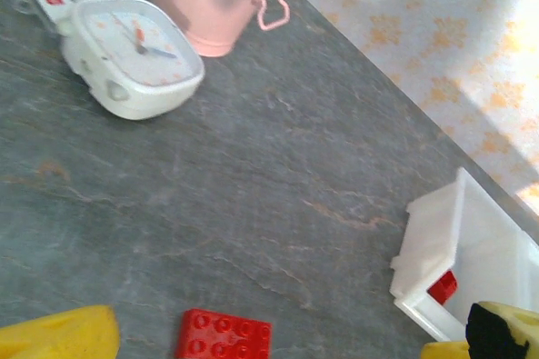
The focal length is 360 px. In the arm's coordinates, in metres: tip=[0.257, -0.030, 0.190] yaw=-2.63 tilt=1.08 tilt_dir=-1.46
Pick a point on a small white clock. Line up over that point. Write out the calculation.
Small white clock: at (136, 57)
Going straight down, the gripper lands at: (124, 357)
Error right in the picture ≈ -0.041 m (as if seen from straight overhead; perspective puts the point's pixel right of the landing spot)
Error up in the picture ≈ 0.210 m
Picture right, in the arm's axes = (cos(yaw), sin(yaw)) = (cos(-2.63), sin(-2.63)) = (-0.872, -0.490)
Picture up, in the arm's axes = (-sin(yaw), cos(yaw)) = (0.490, -0.872)
Move = error right × picture right + error up × picture up = -0.041 × (-0.872, -0.490) + 0.210 × (0.490, -0.872) = (0.139, -0.163) m
New position = tip + move = (0.257, -0.030) + (0.139, -0.163) = (0.396, -0.193) m
Distance to move = √(0.139² + (-0.163)²) = 0.214 m
Lined up to begin with (within 0.02 m)? 0.214 ≥ 0.02, so no
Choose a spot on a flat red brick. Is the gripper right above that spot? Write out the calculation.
Flat red brick: at (224, 339)
Going straight down, the gripper lands at: (124, 357)
Error right in the picture ≈ 0.059 m
Error up in the picture ≈ 0.013 m
Picture right, in the arm's axes = (cos(yaw), sin(yaw)) = (cos(-2.63), sin(-2.63)) = (-0.872, -0.490)
Picture up, in the arm's axes = (-sin(yaw), cos(yaw)) = (0.490, -0.872)
Move = error right × picture right + error up × picture up = 0.059 × (-0.872, -0.490) + 0.013 × (0.490, -0.872) = (-0.045, -0.040) m
New position = tip + move = (0.257, -0.030) + (-0.045, -0.040) = (0.212, -0.070) m
Distance to move = √((-0.045)² + (-0.040)²) = 0.060 m
Lined up (within 0.02 m)? 0.060 ≥ 0.02, so no
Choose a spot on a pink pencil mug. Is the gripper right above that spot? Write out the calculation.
Pink pencil mug: at (213, 8)
Going straight down, the gripper lands at: (124, 357)
Error right in the picture ≈ 0.006 m
Error up in the picture ≈ 0.282 m
Picture right, in the arm's axes = (cos(yaw), sin(yaw)) = (cos(-2.63), sin(-2.63)) = (-0.872, -0.490)
Picture up, in the arm's axes = (-sin(yaw), cos(yaw)) = (0.490, -0.872)
Move = error right × picture right + error up × picture up = 0.006 × (-0.872, -0.490) + 0.282 × (0.490, -0.872) = (0.133, -0.249) m
New position = tip + move = (0.257, -0.030) + (0.133, -0.249) = (0.390, -0.279) m
Distance to move = √(0.133² + (-0.249)²) = 0.282 m
Lined up (within 0.02 m)? 0.282 ≥ 0.02, so no
